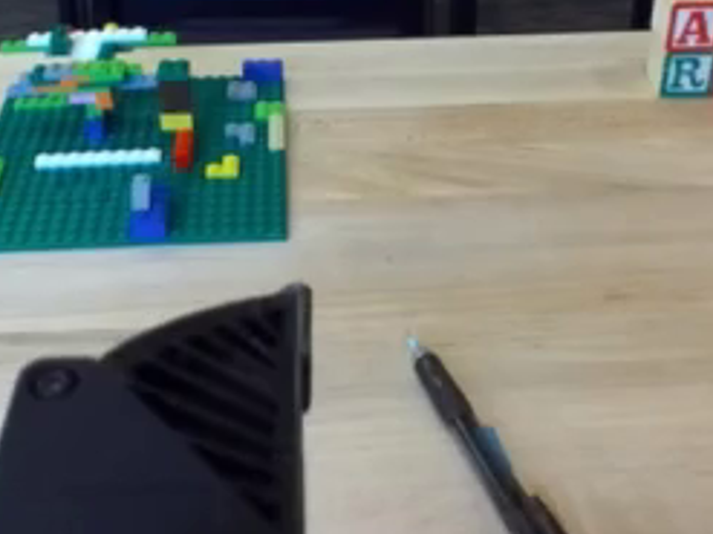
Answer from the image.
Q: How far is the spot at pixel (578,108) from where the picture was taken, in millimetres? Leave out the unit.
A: 592
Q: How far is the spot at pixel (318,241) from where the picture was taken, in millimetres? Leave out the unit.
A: 495
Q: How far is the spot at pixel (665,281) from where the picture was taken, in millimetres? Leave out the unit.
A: 471
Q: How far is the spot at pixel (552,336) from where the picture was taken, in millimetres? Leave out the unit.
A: 442
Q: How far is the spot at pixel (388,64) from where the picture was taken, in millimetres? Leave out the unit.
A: 634
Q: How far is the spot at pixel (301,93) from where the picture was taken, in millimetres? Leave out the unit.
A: 606
